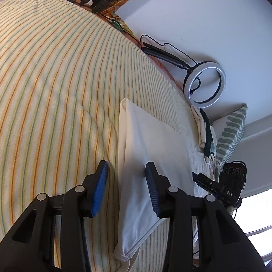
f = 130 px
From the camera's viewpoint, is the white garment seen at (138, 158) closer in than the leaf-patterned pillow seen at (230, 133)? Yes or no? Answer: Yes
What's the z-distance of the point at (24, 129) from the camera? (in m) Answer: The depth is 0.072 m.
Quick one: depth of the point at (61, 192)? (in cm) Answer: 8.3 cm from the camera.
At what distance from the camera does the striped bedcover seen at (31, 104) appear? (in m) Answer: 0.081 m from the camera.
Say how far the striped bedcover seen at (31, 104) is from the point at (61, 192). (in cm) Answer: They're about 7.8 cm apart.
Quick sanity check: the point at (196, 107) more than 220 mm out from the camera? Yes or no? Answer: Yes
